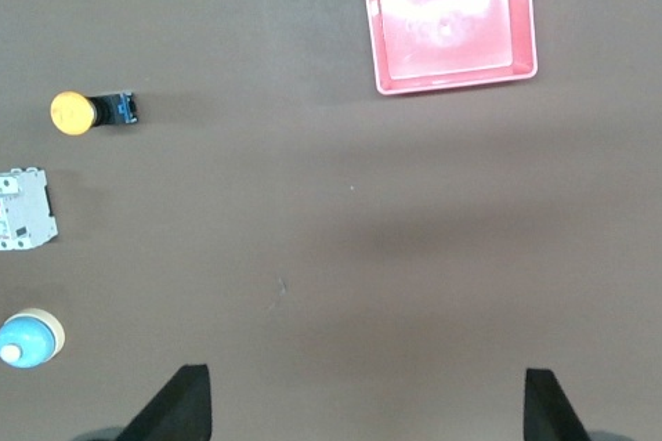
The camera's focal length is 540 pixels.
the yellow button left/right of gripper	Left.
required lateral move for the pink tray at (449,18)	Right.
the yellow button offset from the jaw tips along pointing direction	0.330 meters.
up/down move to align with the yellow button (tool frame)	Up: 0.087 meters.
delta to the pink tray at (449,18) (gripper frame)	Right: 0.055 meters; up: 0.183 meters; forward: 0.388 meters.
